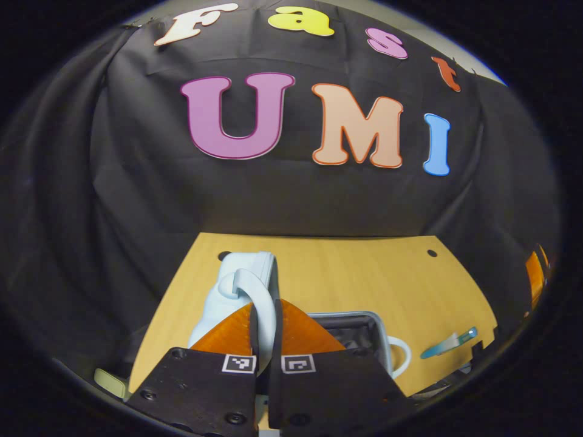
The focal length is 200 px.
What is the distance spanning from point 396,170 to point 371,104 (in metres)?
0.271

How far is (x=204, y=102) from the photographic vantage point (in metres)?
0.424

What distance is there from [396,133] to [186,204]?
2.576ft

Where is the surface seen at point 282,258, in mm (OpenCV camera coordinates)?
(-29, 148, 626)

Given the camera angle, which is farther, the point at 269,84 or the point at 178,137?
the point at 178,137

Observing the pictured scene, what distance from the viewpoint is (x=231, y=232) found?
27.59 inches

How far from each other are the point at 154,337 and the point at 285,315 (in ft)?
1.393

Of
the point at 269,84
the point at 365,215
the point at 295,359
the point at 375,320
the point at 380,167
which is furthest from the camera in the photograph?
the point at 365,215

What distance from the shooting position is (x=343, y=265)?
24.10 inches

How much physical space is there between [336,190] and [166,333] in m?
0.679

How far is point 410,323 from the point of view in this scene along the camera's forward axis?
39.1cm

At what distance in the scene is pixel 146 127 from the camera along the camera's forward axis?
42.9 centimetres

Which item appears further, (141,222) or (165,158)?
(141,222)

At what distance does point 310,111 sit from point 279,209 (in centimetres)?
37.1

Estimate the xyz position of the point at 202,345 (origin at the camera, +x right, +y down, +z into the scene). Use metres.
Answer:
(-0.042, 0.072, 0.069)

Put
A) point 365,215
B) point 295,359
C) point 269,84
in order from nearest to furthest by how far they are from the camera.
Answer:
point 295,359
point 269,84
point 365,215

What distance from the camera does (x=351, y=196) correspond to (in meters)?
0.648

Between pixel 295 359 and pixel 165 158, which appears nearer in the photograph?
pixel 295 359

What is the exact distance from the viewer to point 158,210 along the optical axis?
60.7 cm

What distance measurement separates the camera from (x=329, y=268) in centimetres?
59.7

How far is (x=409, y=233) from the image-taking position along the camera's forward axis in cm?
77.0

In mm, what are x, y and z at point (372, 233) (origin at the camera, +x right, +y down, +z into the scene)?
(333, 67, 746)

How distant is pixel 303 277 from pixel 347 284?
0.447 ft
